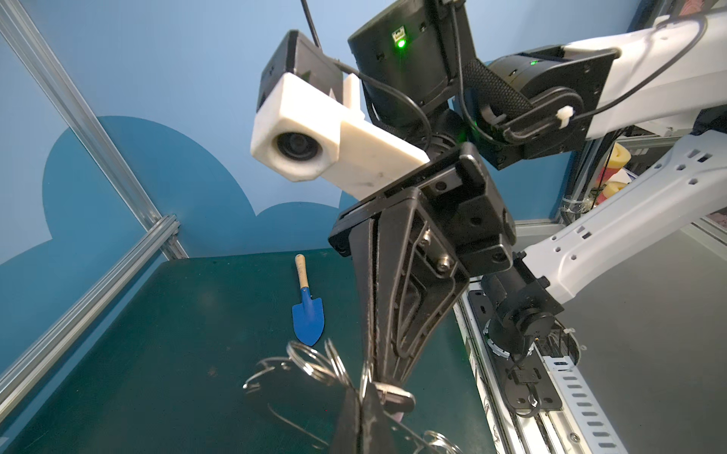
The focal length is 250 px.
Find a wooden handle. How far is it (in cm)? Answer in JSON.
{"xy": [299, 257], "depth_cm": 57.5}
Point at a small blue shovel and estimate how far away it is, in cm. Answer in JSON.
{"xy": [306, 311], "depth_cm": 49.5}
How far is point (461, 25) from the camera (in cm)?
15.1
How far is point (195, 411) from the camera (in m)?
0.388
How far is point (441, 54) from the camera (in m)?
0.157
